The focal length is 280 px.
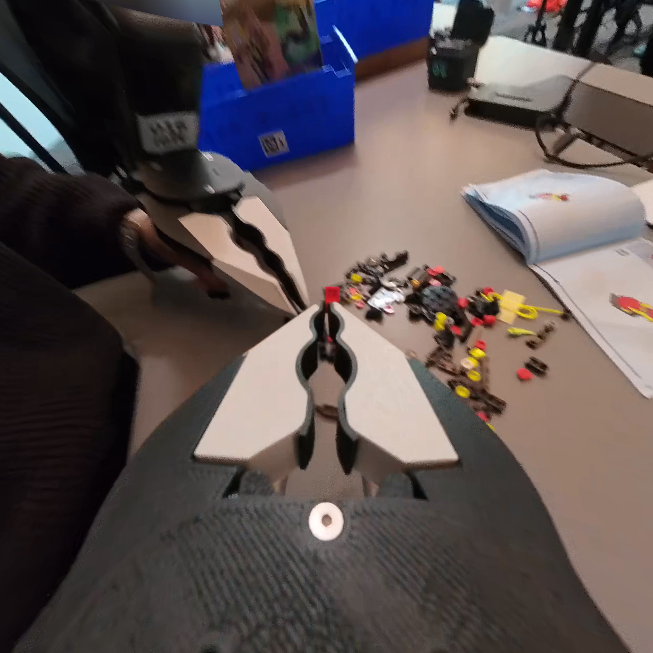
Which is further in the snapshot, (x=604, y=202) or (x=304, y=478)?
(x=604, y=202)

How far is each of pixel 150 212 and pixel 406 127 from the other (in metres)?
0.452

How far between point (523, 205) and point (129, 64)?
1.061 ft

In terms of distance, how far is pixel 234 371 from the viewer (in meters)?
0.088

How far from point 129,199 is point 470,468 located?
373 millimetres

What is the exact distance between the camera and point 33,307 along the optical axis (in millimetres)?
240

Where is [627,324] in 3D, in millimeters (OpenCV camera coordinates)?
(234, -1, 215)

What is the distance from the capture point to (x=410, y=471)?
62 mm

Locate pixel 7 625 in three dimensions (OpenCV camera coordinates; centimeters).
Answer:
(-17.4, 16.4, 15.2)

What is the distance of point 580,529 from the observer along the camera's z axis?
156 mm

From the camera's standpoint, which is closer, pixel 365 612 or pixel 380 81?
pixel 365 612

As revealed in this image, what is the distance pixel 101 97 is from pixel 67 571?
3.778 ft

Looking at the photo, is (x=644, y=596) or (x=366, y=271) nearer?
(x=644, y=596)

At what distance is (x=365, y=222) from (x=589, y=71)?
481 millimetres

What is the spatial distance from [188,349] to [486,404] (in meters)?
0.274

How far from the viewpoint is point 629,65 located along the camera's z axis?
1786 millimetres

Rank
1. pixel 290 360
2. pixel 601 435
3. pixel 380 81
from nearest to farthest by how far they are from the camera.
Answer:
pixel 290 360 < pixel 601 435 < pixel 380 81

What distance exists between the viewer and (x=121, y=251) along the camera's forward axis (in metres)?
0.301

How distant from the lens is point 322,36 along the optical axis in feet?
1.856

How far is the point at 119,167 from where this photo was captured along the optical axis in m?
1.011

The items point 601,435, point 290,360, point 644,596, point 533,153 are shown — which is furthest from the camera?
point 533,153

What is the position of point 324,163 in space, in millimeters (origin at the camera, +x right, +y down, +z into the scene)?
(-3, -262, 452)

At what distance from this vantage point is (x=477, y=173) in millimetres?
361
